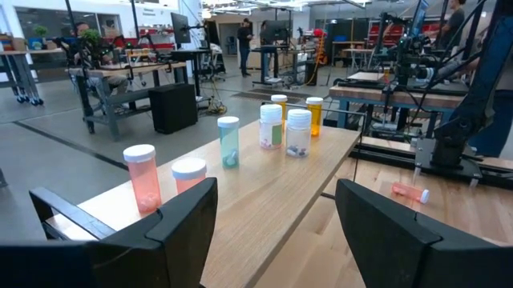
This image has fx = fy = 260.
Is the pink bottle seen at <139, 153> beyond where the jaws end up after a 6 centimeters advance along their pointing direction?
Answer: Yes.
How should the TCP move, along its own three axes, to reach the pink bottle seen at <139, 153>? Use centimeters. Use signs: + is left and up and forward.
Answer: 11.6, -3.0, 11.8
